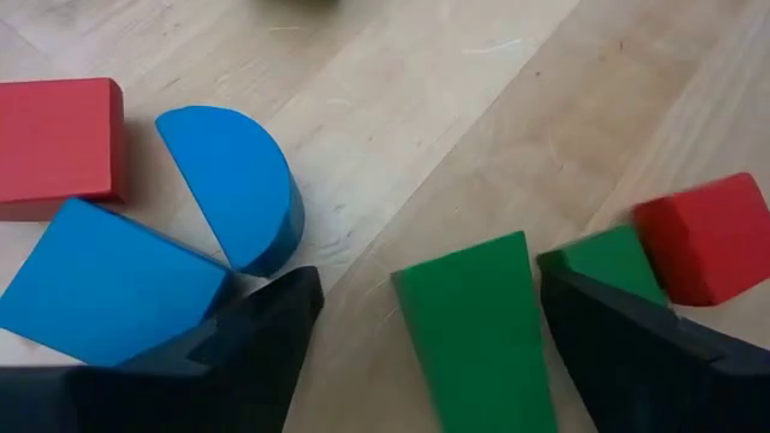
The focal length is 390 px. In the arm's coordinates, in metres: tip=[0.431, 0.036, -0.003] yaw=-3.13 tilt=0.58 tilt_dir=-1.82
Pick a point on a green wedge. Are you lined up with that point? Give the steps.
Green wedge: pixel (483, 331)
Going straight down, the gripper lands at: (424, 287)
Gap right in the image ≈ 0.009 m
Gap up in the image ≈ -0.010 m
Image right, in the arm's axes = (cos(yaw), sin(yaw)) = (cos(-3.13), sin(-3.13)) = (-1.000, -0.012)
Image up, in the arm's axes = (-sin(yaw), cos(yaw)) = (0.012, -1.000)
Move = gap right * image right + gap up * image up = 0.009 * (-1.000, -0.012) + (-0.010) * (0.012, -1.000) = (-0.009, 0.010) m
New position = tip + move = (0.431, 0.036) + (-0.009, 0.010) = (0.422, 0.046) m
Distance to move = sqrt((-0.009)^2 + 0.010^2) = 0.013 m
Lined up (within 0.02 m)? 0.013 < 0.02, so yes
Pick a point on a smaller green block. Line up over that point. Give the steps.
Smaller green block: pixel (608, 260)
Going straight down, the gripper lands at: (424, 287)
Gap right in the image ≈ 0.047 m
Gap up in the image ≈ 0.006 m
Image right, in the arm's axes = (cos(yaw), sin(yaw)) = (cos(-3.13), sin(-3.13)) = (-1.000, -0.012)
Image up, in the arm's axes = (-sin(yaw), cos(yaw)) = (0.012, -1.000)
Move = gap right * image right + gap up * image up = 0.047 * (-1.000, -0.012) + 0.006 * (0.012, -1.000) = (-0.047, -0.007) m
New position = tip + move = (0.431, 0.036) + (-0.047, -0.007) = (0.384, 0.029) m
Distance to move = sqrt((-0.047)^2 + (-0.007)^2) = 0.048 m
Already lined up (within 0.02 m)? 0.048 >= 0.02, so no
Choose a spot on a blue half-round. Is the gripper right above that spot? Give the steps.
Blue half-round: pixel (235, 181)
Going straight down, the gripper lands at: (424, 287)
Gap right in the image ≈ -0.046 m
Gap up in the image ≈ 0.021 m
Image right, in the arm's axes = (cos(yaw), sin(yaw)) = (cos(-3.13), sin(-3.13)) = (-1.000, -0.012)
Image up, in the arm's axes = (-sin(yaw), cos(yaw)) = (0.012, -1.000)
Move = gap right * image right + gap up * image up = -0.046 * (-1.000, -0.012) + 0.021 * (0.012, -1.000) = (0.046, -0.020) m
New position = tip + move = (0.431, 0.036) + (0.046, -0.020) = (0.477, 0.016) m
Distance to move = sqrt(0.046^2 + (-0.020)^2) = 0.050 m
Lined up (within 0.02 m)? 0.050 >= 0.02, so no
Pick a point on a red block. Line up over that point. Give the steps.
Red block: pixel (709, 236)
Going straight down, the gripper lands at: (424, 287)
Gap right in the image ≈ 0.074 m
Gap up in the image ≈ 0.013 m
Image right, in the arm's axes = (cos(yaw), sin(yaw)) = (cos(-3.13), sin(-3.13)) = (-1.000, -0.012)
Image up, in the arm's axes = (-sin(yaw), cos(yaw)) = (0.012, -1.000)
Move = gap right * image right + gap up * image up = 0.074 * (-1.000, -0.012) + 0.013 * (0.012, -1.000) = (-0.074, -0.014) m
New position = tip + move = (0.431, 0.036) + (-0.074, -0.014) = (0.357, 0.022) m
Distance to move = sqrt((-0.074)^2 + (-0.014)^2) = 0.075 m
Already lined up (within 0.02 m)? 0.075 >= 0.02, so no
